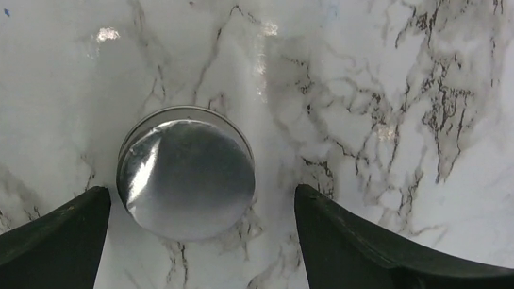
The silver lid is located 2 centimeters from the end effector's fingertips.
